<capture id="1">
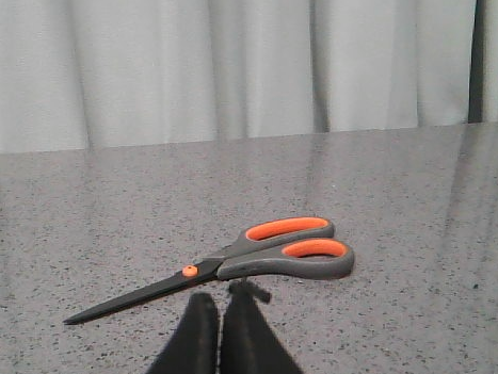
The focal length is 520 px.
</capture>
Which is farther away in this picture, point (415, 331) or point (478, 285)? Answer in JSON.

{"estimate": "point (478, 285)"}

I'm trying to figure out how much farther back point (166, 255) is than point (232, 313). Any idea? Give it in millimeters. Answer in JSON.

{"estimate_mm": 264}

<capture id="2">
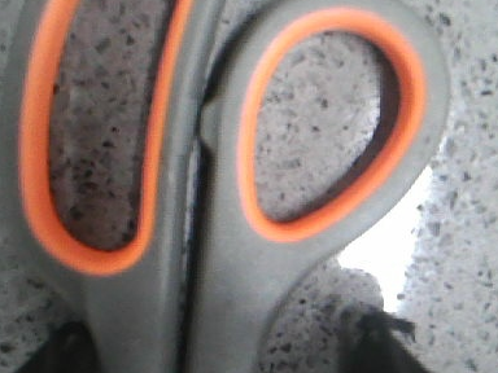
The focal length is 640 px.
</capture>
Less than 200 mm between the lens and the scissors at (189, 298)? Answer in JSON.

{"estimate": true}

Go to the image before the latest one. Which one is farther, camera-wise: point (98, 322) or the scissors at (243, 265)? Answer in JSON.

{"estimate": "scissors at (243, 265)"}

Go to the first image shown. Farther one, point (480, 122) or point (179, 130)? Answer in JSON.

{"estimate": "point (480, 122)"}

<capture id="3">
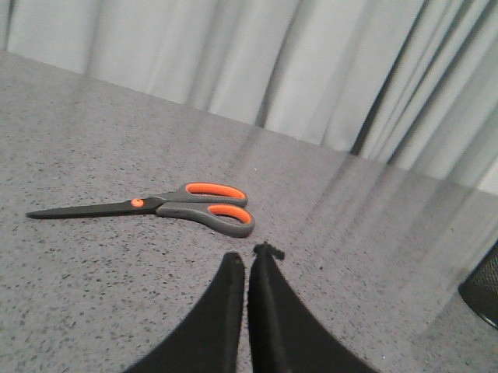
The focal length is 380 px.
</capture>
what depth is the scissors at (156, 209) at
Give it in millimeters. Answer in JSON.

{"estimate_mm": 330}

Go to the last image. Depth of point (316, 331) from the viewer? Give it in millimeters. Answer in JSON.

{"estimate_mm": 74}

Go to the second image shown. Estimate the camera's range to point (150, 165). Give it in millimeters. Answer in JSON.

{"estimate_mm": 111}

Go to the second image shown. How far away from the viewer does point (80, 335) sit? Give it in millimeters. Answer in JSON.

{"estimate_mm": 107}

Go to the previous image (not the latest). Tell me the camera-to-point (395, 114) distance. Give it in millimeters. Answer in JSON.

{"estimate_mm": 123}

